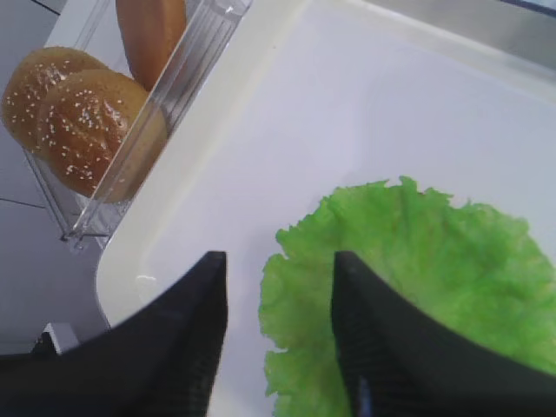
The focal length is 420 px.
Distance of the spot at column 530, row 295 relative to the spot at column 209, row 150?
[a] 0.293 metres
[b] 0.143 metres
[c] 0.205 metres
c
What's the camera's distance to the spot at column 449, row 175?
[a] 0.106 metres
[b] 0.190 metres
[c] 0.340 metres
b
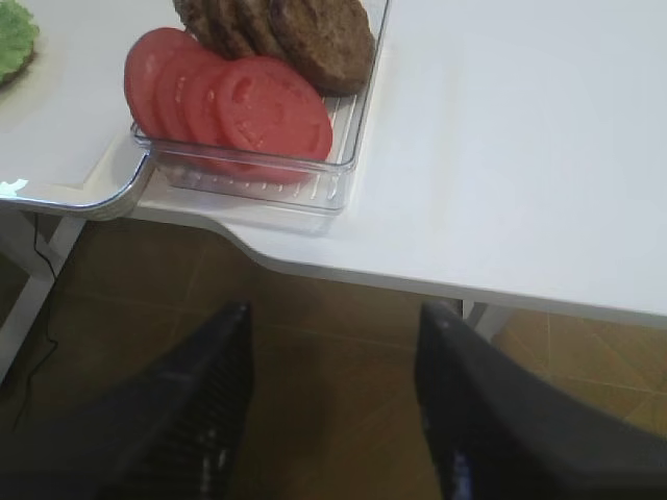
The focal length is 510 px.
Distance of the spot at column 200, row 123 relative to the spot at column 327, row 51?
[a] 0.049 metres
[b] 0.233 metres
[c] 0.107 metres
c
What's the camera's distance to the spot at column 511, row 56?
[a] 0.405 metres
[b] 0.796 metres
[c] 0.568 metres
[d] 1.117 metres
a
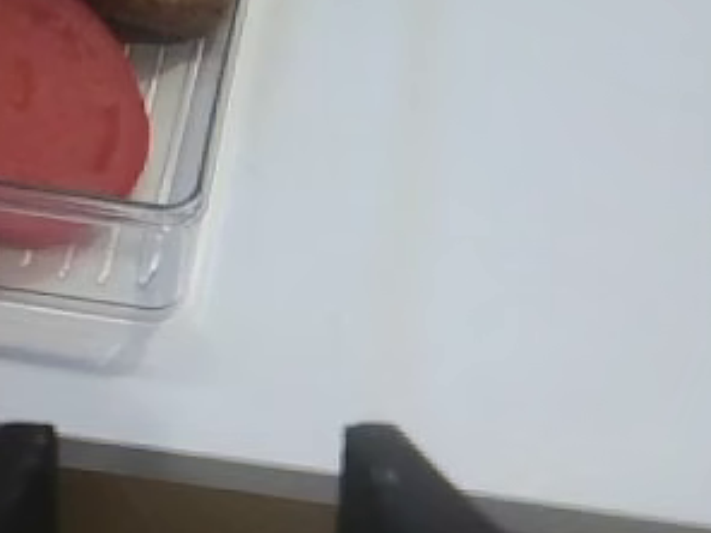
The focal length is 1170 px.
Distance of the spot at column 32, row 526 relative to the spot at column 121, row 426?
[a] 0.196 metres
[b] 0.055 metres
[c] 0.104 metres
a
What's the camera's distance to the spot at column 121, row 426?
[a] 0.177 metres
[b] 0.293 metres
b
